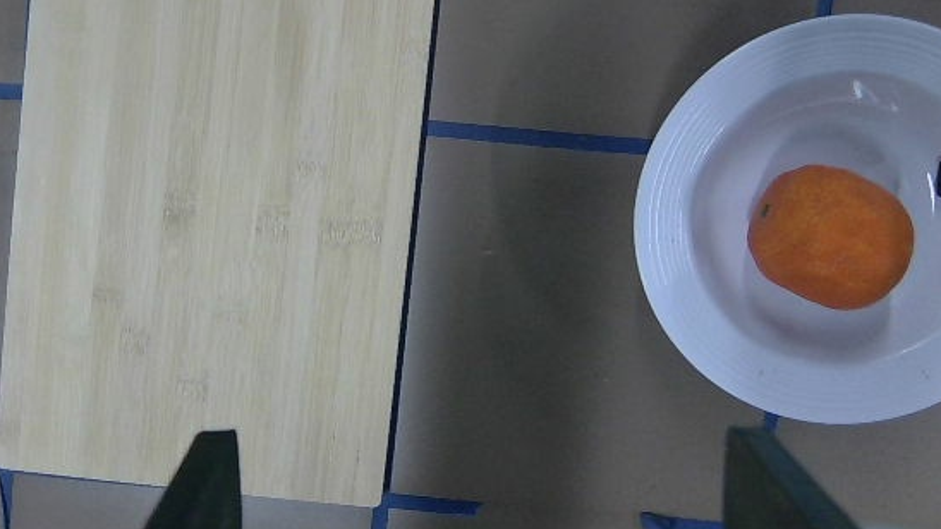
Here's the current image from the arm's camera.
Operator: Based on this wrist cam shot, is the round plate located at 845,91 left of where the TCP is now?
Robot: Nope.
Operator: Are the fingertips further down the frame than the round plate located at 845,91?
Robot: Yep.
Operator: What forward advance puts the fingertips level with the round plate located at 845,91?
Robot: 31.4 centimetres.
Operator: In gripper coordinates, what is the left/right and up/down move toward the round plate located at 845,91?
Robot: Right by 24.1 centimetres; up by 6.7 centimetres.
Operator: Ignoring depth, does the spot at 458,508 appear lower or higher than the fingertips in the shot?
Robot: Lower.
